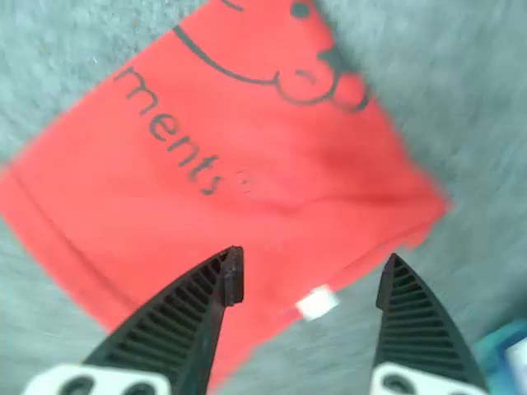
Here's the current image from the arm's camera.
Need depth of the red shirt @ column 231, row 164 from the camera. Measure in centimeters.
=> The camera is 19.6 centimeters from the red shirt @ column 231, row 164.
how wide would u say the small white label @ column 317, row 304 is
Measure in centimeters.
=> It's about 1.6 centimeters across.
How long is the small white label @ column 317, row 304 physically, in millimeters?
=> Maybe 23 millimeters.
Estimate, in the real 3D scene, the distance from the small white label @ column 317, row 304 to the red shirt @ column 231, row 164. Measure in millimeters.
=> approx 96 millimeters
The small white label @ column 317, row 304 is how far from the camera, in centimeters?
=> It's about 21.9 centimeters away.
